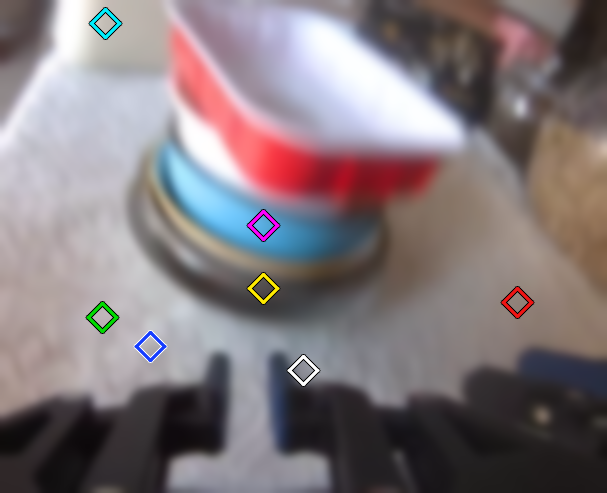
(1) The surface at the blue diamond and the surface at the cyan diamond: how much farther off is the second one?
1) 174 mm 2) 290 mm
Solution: 1
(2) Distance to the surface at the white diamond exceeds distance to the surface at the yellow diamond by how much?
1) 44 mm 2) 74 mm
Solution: 1
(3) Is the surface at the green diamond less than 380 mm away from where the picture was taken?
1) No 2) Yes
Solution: 2
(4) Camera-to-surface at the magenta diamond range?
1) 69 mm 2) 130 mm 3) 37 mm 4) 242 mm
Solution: 4
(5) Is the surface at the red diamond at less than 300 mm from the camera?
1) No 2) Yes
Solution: 1
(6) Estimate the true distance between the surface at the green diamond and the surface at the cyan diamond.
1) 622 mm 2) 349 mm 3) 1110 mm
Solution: 2
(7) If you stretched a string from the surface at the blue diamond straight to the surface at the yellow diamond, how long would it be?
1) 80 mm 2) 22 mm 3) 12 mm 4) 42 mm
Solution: 1
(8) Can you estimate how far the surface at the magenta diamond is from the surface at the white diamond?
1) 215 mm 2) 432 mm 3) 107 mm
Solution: 3
